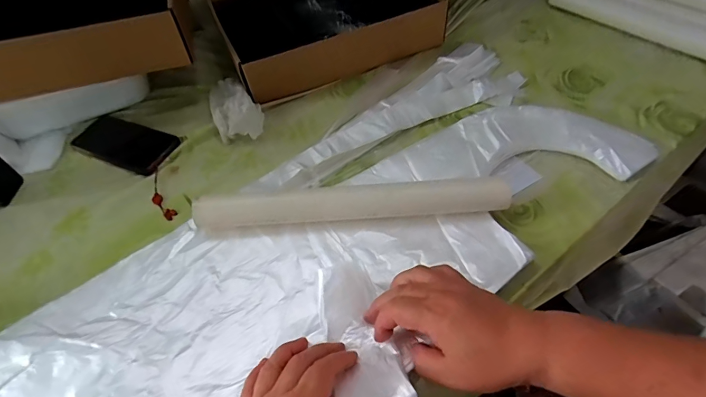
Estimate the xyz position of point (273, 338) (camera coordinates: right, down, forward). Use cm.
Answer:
(-8.0, 14.1, 39.0)

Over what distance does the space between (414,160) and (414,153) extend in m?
0.011

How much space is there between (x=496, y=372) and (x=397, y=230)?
191 millimetres

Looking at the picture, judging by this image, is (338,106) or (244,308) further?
(338,106)

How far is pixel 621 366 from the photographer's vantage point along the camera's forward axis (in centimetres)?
27.6

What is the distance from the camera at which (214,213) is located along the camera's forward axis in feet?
1.476

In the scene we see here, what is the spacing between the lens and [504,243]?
16.69 inches

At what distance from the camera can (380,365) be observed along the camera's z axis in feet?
1.144

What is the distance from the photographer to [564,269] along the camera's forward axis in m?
0.606

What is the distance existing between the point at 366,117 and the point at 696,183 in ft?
2.949

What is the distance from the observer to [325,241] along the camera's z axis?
451 millimetres

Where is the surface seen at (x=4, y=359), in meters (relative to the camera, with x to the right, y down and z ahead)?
(-0.357, 0.165, 0.393)

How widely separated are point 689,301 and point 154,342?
0.953 metres

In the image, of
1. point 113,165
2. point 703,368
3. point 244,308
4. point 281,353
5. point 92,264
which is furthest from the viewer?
point 113,165

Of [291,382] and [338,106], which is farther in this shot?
[338,106]

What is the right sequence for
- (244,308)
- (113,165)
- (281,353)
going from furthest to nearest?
(113,165), (244,308), (281,353)

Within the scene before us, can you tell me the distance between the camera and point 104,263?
0.485m

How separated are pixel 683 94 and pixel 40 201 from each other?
3.052 ft

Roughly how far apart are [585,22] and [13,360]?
3.134 ft

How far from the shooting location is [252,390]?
0.331 meters

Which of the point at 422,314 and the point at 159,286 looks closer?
the point at 422,314

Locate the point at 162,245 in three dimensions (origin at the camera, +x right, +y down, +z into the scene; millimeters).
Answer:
(-229, 56, 466)

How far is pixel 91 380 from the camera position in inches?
14.62
